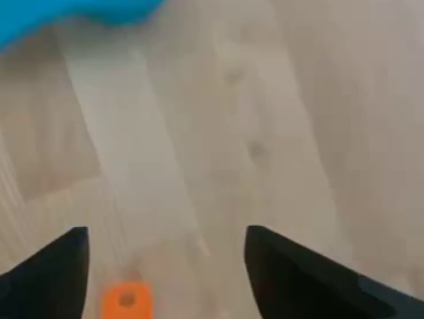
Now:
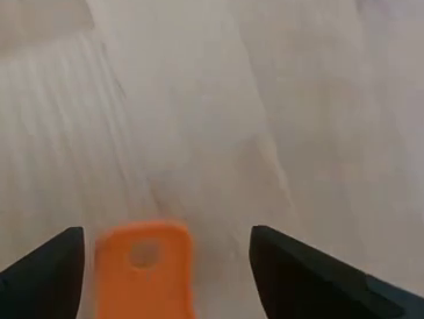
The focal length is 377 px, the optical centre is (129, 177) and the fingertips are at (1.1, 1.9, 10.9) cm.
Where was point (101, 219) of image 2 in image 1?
[103, 280]
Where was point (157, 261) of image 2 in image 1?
[134, 305]
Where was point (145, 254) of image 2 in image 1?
[127, 299]
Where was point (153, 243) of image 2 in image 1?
[132, 294]
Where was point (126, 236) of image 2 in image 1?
[116, 290]
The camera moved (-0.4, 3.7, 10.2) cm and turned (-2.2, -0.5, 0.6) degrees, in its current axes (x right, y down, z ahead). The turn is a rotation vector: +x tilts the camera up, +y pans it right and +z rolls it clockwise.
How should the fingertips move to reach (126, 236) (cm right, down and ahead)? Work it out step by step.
Match in image 1: (116, 290)
Lens distortion: small
Without the rotation = (116, 290) rotated by (2.2, 0.5, -0.6) degrees = (121, 274)
Parallax in y = 274 - 236 = 38 px
Pixels from centre = 274 - 177 = 97 px
Depth = (focal length * move down - pixels from centre * move ahead) / parallax = (377 * 3.7 - 97 * 10.2) / 38 = (1394.9 - 989.4) / 38 = 405.5 / 38 = 10.7 cm
Right of the camera = (x - centre x) * depth / focal length = (126 - 129) * 10.7 / 377 = -0.1 cm
Down from the camera = (y - centre y) * depth / focal length = (236 - 177) * 10.7 / 377 = 1.7 cm
Offset = (right, down, depth) - fingertips = (-0.1, 1.7, 10.7) - (1.1, 1.9, 10.9) = (-1.2, -0.2, -0.2) cm
Between the fingers? yes
